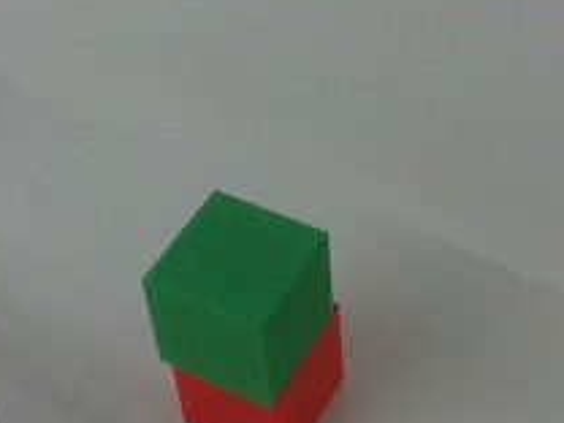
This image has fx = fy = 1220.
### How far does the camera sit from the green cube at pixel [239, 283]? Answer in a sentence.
As far as I can tell, the green cube at pixel [239, 283] is 44.5 centimeters from the camera.

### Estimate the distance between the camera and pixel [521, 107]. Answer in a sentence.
The estimated depth of pixel [521, 107] from the camera is 63.8 centimeters.

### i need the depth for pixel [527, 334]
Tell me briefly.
Pixel [527, 334] lies at roughly 54.5 centimeters from the camera.

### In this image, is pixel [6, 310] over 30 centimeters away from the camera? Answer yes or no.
Yes.

